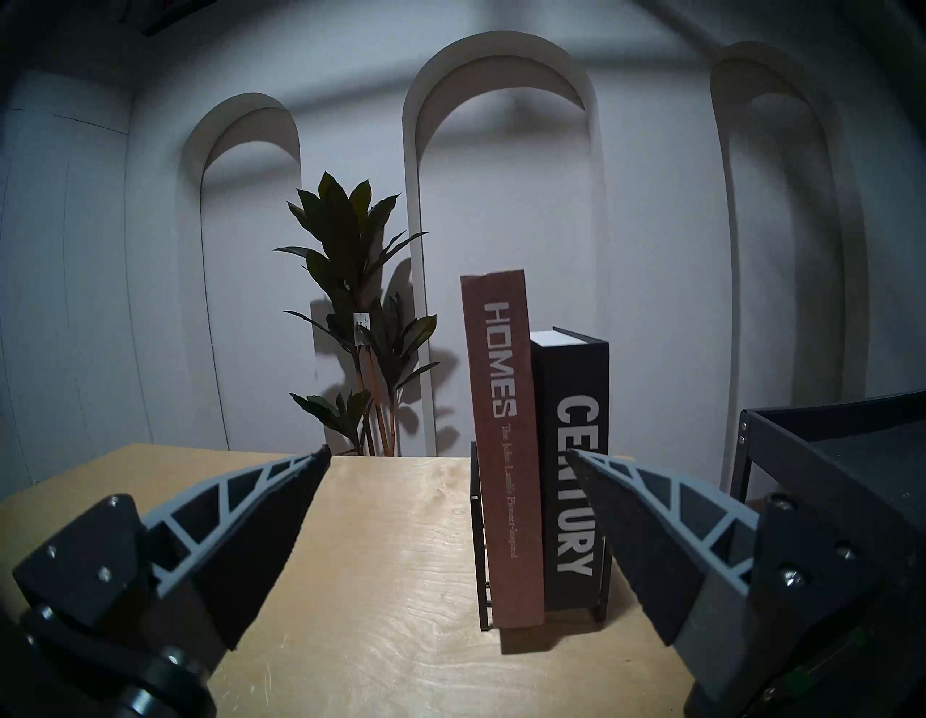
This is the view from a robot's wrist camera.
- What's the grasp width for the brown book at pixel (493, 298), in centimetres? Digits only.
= 4.0
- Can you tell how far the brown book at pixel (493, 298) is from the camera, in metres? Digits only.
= 0.218
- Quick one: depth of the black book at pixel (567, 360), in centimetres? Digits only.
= 23.3
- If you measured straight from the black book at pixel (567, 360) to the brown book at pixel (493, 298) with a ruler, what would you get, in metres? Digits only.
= 0.066
